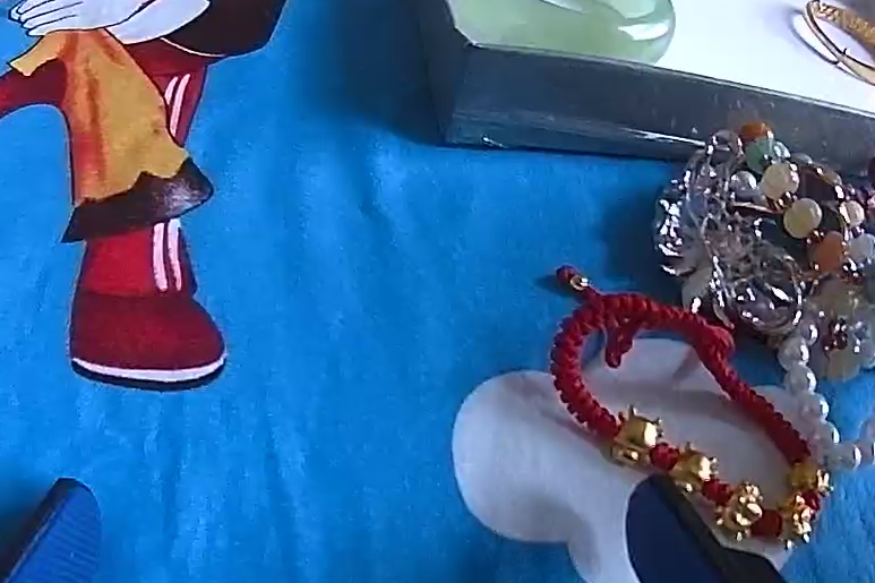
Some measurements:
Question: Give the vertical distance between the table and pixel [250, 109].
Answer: 0.0 centimetres

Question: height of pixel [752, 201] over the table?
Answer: 1.9 centimetres

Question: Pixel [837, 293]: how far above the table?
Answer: 1.8 centimetres

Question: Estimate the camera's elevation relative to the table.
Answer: 12.0 centimetres

